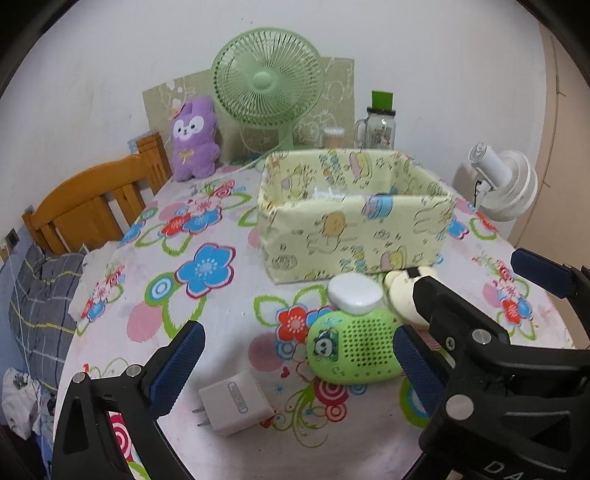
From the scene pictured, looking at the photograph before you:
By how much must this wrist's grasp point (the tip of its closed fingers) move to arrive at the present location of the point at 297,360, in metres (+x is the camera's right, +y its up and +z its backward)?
(0.001, -0.054, -0.052)

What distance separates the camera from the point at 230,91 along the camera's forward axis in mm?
323

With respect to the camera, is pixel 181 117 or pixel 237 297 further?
pixel 181 117

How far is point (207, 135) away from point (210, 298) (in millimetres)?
434

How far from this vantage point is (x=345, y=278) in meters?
0.220

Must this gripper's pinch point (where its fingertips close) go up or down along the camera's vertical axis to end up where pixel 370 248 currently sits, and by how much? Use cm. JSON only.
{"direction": "up", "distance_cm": 4.4}

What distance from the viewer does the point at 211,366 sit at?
0.180m

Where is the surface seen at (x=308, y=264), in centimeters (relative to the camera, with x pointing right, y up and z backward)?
(1.1, -0.6, -22.0)

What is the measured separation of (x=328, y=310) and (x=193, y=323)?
0.143m

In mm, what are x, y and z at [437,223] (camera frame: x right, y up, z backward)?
(142, 35, -196)

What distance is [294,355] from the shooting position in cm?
18.7

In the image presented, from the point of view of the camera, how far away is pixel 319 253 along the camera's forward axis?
0.685ft

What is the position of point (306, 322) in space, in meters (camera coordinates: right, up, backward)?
(0.009, -0.061, -0.211)

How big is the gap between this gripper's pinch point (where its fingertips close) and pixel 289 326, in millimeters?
83

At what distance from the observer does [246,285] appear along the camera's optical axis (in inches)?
9.84

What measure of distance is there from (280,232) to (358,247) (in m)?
0.076

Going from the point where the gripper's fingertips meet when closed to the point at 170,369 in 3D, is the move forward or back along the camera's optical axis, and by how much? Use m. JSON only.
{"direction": "back", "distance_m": 0.059}

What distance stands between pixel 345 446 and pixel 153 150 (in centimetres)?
72.3

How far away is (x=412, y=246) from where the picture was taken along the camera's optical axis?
0.213m

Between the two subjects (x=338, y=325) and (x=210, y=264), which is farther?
(x=210, y=264)

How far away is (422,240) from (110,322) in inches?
15.15

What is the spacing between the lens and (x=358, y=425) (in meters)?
0.136

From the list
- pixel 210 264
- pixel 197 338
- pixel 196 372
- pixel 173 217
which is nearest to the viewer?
pixel 197 338

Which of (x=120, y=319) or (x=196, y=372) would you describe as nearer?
(x=196, y=372)

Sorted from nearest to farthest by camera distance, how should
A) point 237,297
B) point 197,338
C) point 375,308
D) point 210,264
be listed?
point 197,338 < point 375,308 < point 237,297 < point 210,264

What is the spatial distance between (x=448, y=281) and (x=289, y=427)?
23.1 centimetres

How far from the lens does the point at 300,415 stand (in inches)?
5.78
